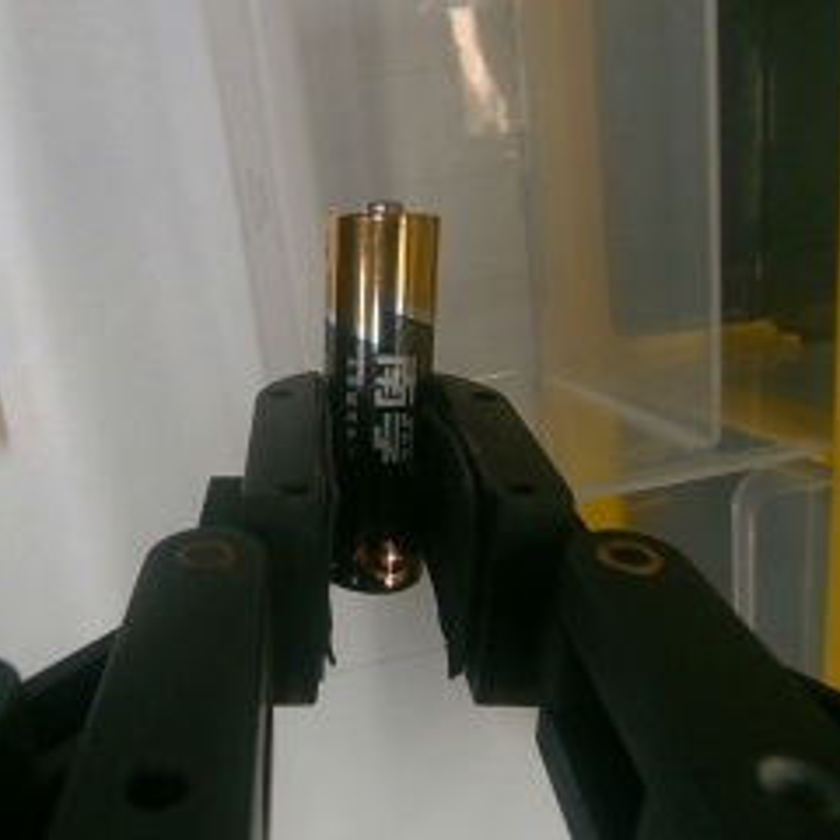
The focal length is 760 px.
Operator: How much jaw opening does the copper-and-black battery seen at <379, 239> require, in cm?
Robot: The copper-and-black battery seen at <379, 239> measures 1.2 centimeters across.
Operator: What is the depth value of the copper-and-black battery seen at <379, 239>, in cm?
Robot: The estimated depth of the copper-and-black battery seen at <379, 239> from the camera is 9.9 centimeters.
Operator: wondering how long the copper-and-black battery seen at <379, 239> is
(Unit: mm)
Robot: The real-world length of the copper-and-black battery seen at <379, 239> comes to approximately 53 millimeters.
